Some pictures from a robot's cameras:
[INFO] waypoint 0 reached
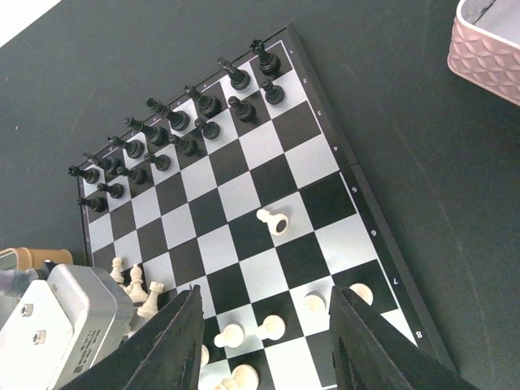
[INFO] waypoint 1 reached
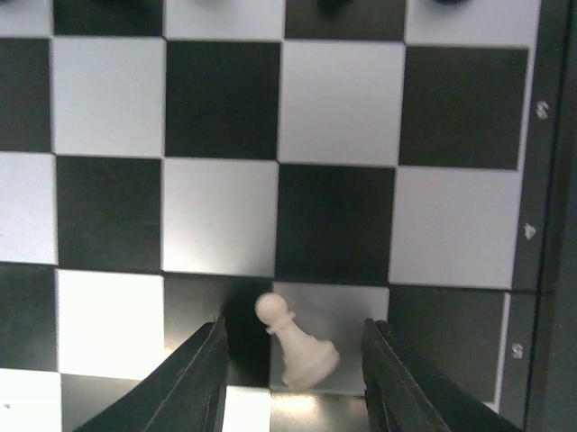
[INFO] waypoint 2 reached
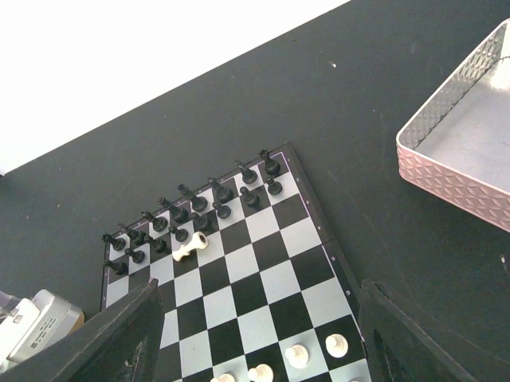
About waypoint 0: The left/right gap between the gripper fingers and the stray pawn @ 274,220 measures 0.7 cm to the right.
